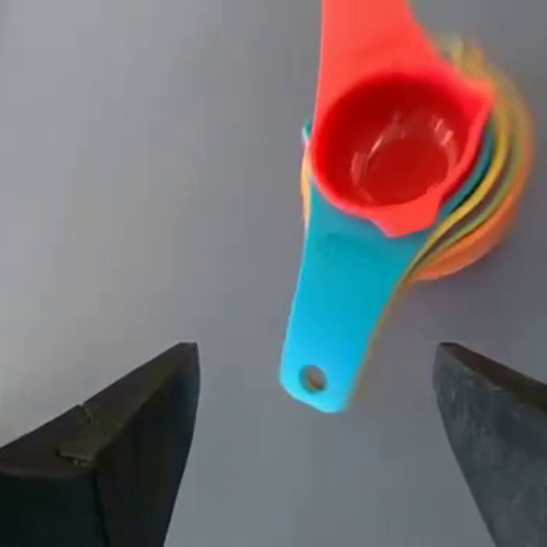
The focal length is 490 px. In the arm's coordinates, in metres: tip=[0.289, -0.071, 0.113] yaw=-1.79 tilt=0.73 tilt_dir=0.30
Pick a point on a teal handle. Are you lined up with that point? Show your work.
Teal handle: pixel (330, 328)
Spot straight below the gripper: (410, 386)
Error right in the image: about -0.016 m
Error up in the image: about 0.018 m
Image right, in the arm's axes = (cos(yaw), sin(yaw)) = (cos(-1.79), sin(-1.79)) = (-0.217, -0.976)
Image up, in the arm's axes = (-sin(yaw), cos(yaw)) = (0.976, -0.217)
Move = error right * image right + error up * image up = -0.016 * (-0.217, -0.976) + 0.018 * (0.976, -0.217) = (0.021, 0.012) m
New position = tip + move = (0.289, -0.071) + (0.021, 0.012) = (0.310, -0.059) m
Distance to move = sqrt(0.021^2 + 0.012^2) = 0.024 m
Lined up (within 0.02 m)? 0.024 >= 0.02, so no
